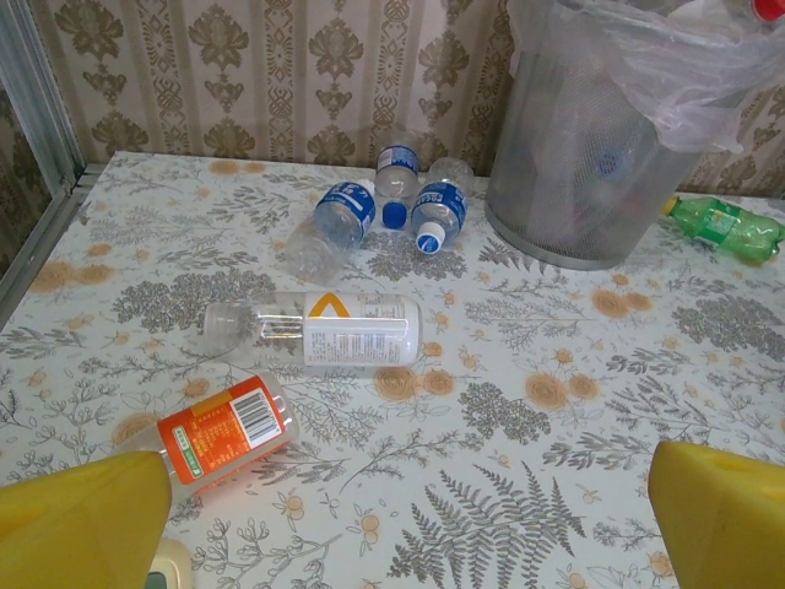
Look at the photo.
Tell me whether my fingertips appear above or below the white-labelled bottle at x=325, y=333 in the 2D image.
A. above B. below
B
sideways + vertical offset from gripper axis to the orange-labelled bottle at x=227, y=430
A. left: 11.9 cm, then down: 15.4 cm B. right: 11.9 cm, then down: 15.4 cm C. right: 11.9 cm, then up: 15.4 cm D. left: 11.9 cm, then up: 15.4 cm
A
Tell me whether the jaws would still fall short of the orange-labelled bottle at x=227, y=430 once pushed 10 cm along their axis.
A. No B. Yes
B
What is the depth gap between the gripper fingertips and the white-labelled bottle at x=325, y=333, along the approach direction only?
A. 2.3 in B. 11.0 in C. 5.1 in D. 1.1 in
B
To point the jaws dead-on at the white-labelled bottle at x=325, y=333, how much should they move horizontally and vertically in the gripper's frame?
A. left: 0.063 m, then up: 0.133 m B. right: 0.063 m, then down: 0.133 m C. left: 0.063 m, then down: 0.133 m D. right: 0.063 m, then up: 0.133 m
C
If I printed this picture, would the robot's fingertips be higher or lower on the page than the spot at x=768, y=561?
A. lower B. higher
B
